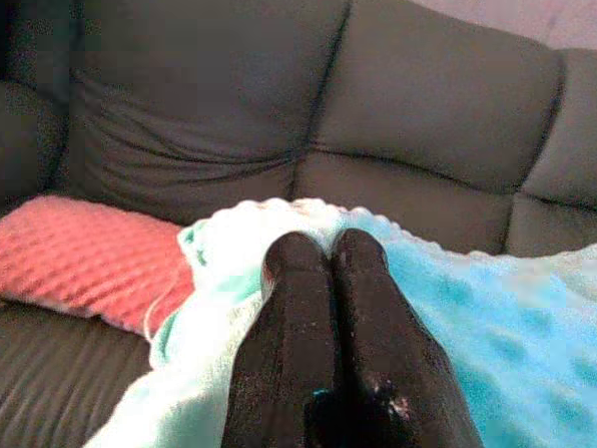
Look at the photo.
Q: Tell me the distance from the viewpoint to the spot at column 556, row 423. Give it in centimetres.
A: 8.7
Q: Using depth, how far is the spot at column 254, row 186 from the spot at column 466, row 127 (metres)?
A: 0.486
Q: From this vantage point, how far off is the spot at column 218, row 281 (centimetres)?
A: 12.4
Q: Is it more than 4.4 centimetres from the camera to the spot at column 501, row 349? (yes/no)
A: yes
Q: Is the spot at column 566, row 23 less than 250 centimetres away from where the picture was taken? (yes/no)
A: yes
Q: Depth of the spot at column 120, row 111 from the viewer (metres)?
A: 0.845
